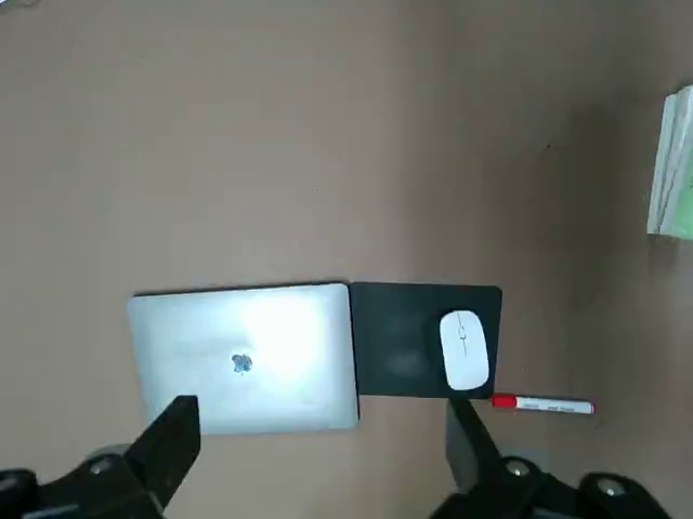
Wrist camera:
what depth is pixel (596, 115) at 528 millimetres
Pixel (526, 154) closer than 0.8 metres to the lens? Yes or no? Yes
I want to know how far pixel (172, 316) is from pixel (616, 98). 644 millimetres
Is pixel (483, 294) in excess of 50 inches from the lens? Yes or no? No
